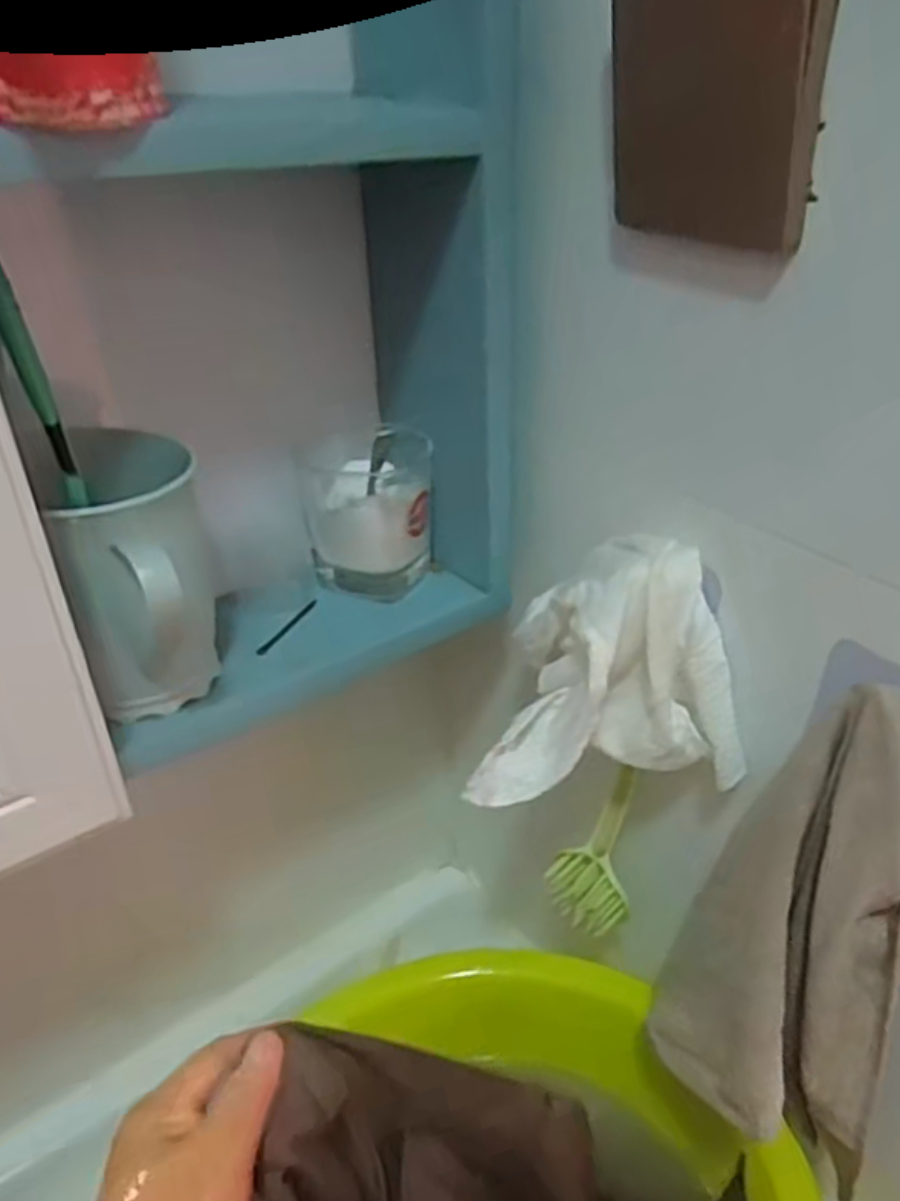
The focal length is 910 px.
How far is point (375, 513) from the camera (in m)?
0.44
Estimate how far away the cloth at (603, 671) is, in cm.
43.8
